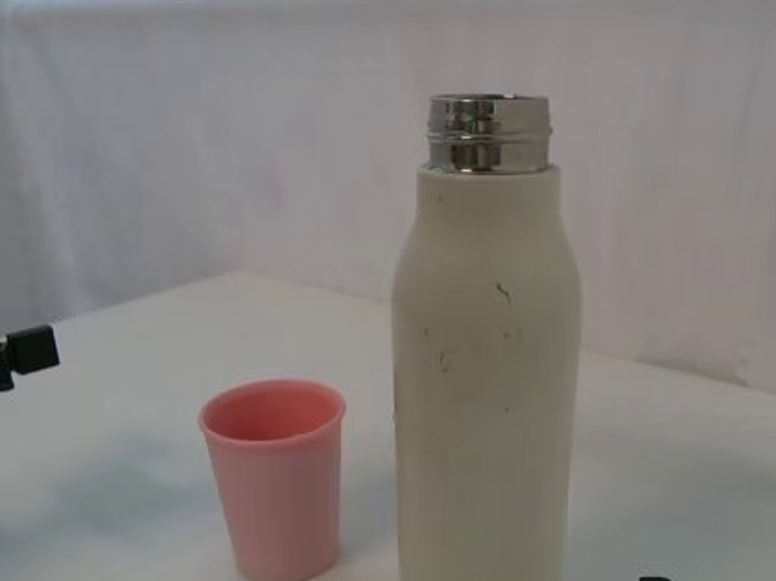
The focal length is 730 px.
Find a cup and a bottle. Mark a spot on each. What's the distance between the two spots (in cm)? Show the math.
Cup: pixel (297, 487), depth: about 32.8 cm
Bottle: pixel (485, 288), depth: about 21.6 cm
Gap in the image plane: about 11.2 cm
Depth gap = 32.8 - 21.6 = 11.2 cm
Distance = sqrt(gap in the image plane^2 + depth gap^2) = sqrt(11.2^2 + 11.2^2) = 15.8 cm
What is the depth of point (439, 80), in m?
0.61
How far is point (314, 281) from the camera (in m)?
0.78
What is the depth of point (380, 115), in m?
0.66
